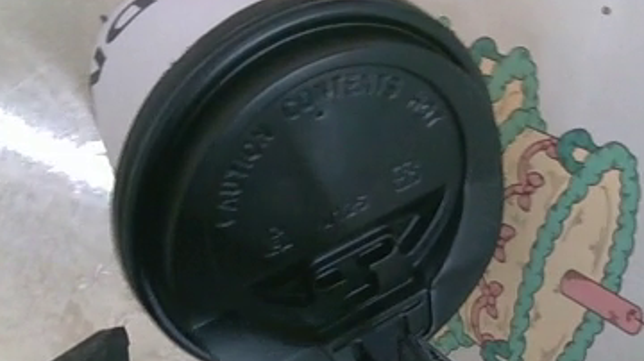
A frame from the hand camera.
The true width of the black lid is 8.6 cm.
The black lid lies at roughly 14.0 cm from the camera.
